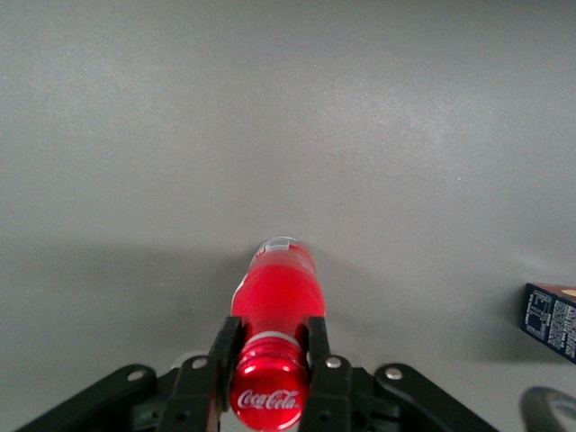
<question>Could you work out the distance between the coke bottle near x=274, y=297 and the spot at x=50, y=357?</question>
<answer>258 millimetres</answer>
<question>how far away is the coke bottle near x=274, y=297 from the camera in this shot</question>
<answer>161 millimetres</answer>
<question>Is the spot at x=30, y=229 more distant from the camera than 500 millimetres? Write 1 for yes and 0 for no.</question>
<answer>0</answer>
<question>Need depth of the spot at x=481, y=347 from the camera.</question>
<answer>306 millimetres</answer>
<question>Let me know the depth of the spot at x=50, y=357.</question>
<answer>298 millimetres</answer>
